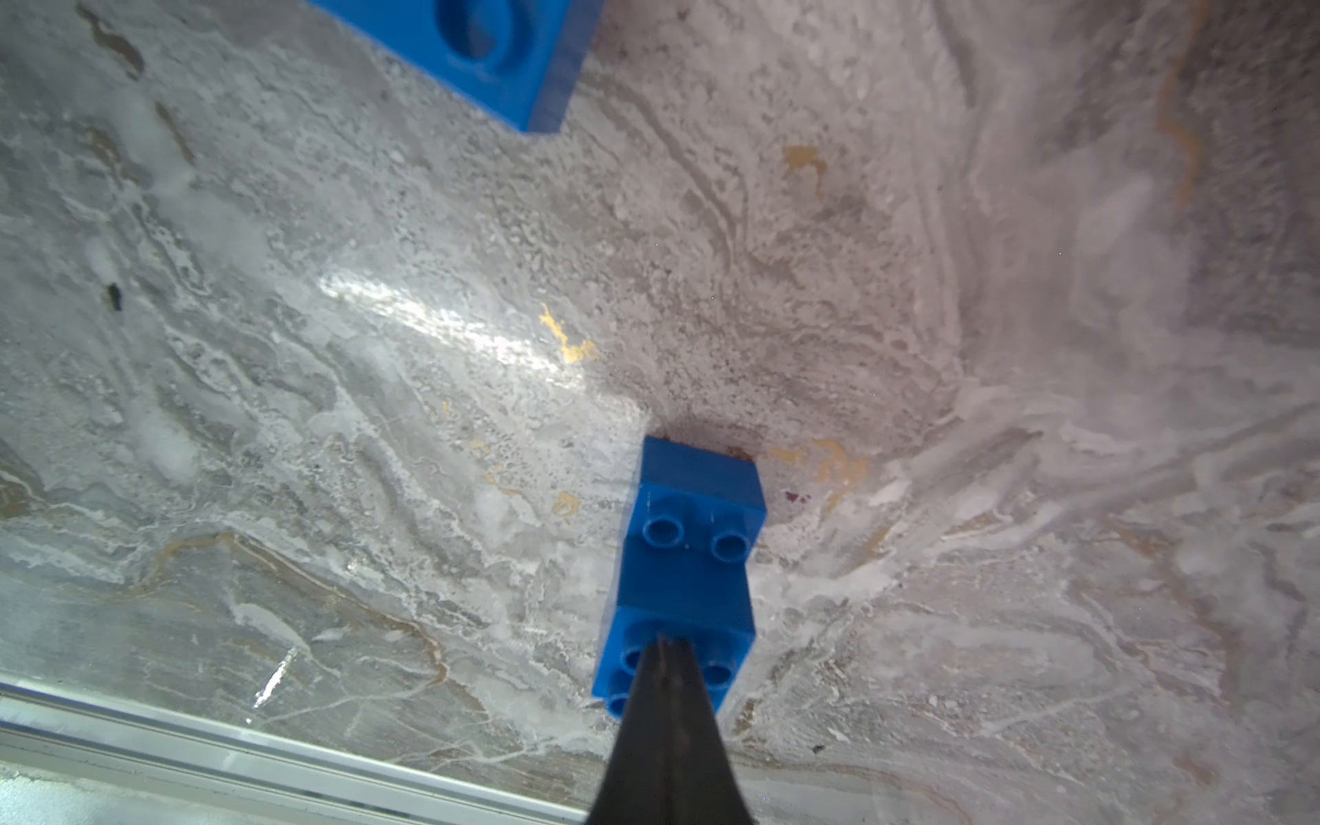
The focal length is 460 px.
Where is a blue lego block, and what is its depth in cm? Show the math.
Pixel: (680, 594)
Edges: (615, 573), (751, 603)
Size in pixels = sqrt((751 - 615)**2 + (603 - 573)**2) = 139 px
Real size ~ 3.2 cm
Distance = focal length * real size / size in pixels = 460 * 3.2 / 139 = 10.6 cm
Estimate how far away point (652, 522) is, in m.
0.109
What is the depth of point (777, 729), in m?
0.185
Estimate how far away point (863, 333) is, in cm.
11.0
